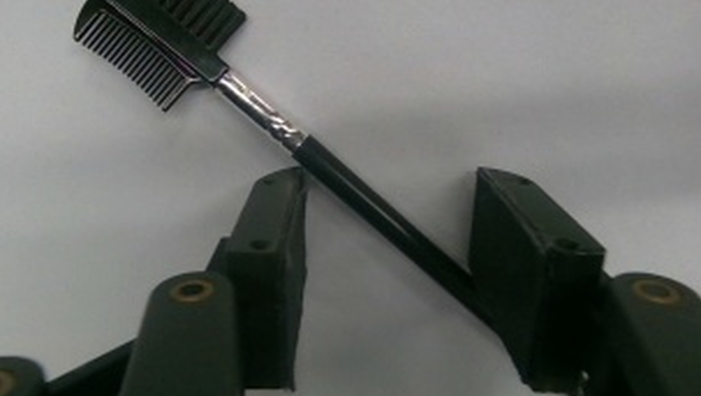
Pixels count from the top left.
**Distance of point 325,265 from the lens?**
4.5 inches

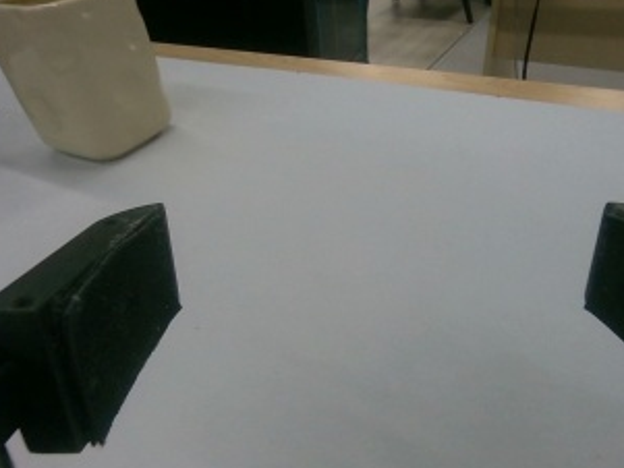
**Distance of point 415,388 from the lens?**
6.9 inches

